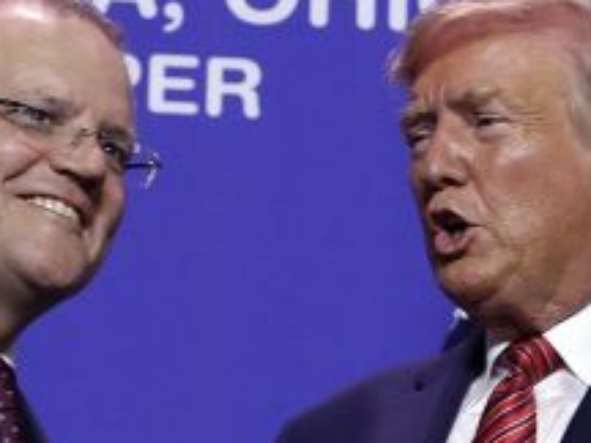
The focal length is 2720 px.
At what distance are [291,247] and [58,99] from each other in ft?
4.87

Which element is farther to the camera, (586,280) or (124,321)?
(124,321)

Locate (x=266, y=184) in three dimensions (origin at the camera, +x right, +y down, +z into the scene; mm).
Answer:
(-48, -62, 4552)

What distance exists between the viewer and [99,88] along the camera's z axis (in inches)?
123

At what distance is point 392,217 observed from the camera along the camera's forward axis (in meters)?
4.56

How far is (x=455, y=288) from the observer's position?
3268mm

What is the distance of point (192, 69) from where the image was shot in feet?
14.9

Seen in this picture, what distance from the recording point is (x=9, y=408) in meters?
2.99

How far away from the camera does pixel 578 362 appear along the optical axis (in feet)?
10.4

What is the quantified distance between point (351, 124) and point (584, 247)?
53.2 inches

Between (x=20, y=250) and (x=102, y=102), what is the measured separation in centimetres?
20

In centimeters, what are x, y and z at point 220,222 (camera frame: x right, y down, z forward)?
(-13, 0, 454)

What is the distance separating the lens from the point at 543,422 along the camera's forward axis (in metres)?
3.11

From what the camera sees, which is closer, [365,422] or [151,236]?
[365,422]

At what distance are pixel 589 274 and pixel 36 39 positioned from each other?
72cm

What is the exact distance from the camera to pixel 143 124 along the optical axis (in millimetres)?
4523

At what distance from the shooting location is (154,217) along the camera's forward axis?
4535 mm

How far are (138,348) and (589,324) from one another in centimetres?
145

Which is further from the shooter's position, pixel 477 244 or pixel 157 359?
pixel 157 359

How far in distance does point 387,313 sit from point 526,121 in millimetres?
1335

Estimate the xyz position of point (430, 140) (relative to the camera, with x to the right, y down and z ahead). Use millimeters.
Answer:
(162, -97, 3285)
